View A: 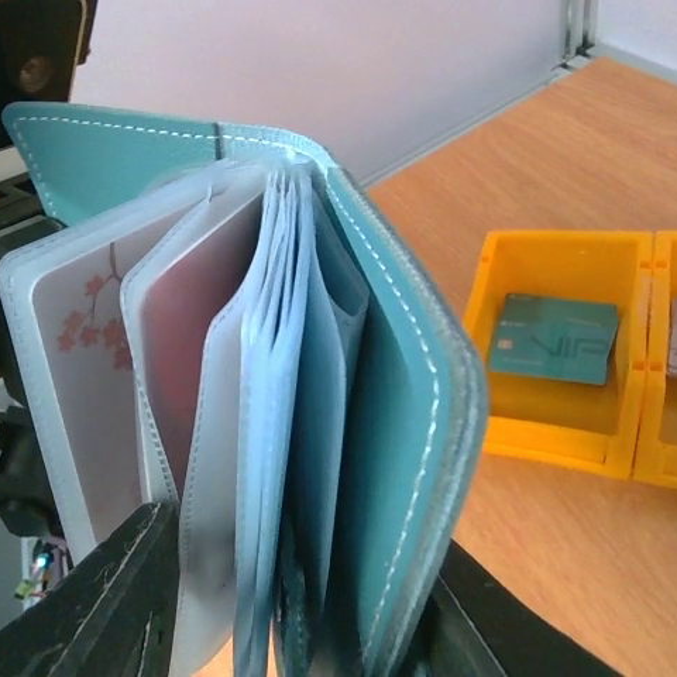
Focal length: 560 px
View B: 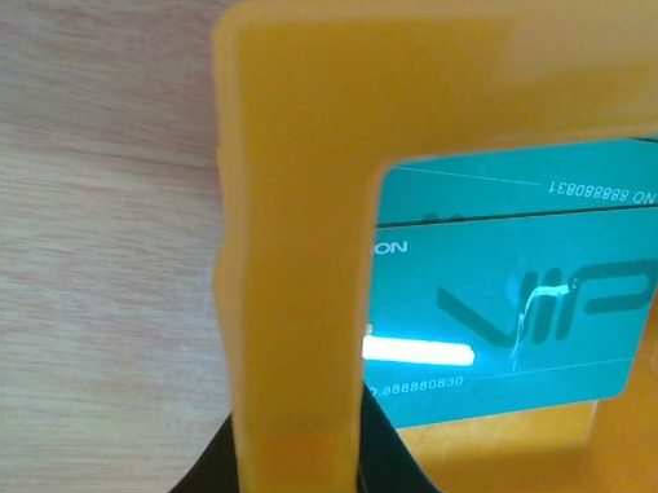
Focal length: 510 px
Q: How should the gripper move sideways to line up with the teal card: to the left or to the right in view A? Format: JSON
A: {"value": "right"}
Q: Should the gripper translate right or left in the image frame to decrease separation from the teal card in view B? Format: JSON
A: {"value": "right"}
